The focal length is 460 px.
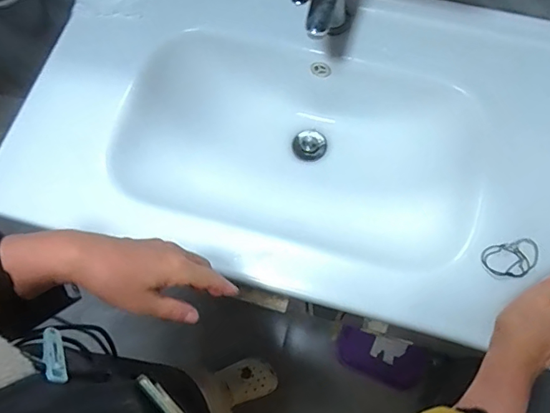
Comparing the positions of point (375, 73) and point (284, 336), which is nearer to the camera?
point (375, 73)

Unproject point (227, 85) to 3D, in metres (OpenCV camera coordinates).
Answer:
(-0.075, -0.192, 0.735)

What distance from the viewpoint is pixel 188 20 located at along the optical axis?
0.707 metres

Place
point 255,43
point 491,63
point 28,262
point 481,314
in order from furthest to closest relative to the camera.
point 255,43
point 491,63
point 481,314
point 28,262

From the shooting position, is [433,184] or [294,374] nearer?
[433,184]

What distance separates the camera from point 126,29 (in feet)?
2.328

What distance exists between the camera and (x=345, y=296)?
0.568 meters

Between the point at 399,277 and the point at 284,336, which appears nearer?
the point at 399,277

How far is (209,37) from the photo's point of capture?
71.5 cm

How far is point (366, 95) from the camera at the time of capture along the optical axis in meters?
0.715

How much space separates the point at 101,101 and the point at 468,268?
22.26 inches

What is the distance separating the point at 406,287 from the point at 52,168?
0.523 meters

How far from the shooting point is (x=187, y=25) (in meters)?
0.707

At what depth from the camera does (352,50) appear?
68.1 centimetres

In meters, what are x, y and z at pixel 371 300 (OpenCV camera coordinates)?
(0.117, 0.113, 0.560)

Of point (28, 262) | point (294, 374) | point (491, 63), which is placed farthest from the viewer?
point (294, 374)

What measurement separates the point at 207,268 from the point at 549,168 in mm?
477

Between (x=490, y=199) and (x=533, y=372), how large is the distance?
0.982 feet

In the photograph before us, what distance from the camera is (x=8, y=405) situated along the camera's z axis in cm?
28.0

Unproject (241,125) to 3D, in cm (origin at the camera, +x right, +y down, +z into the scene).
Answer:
(-5.5, -13.4, 76.0)

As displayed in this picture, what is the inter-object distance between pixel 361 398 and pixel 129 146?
2.795ft

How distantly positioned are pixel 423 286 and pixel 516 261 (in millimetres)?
117

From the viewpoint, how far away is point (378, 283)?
1.865 feet
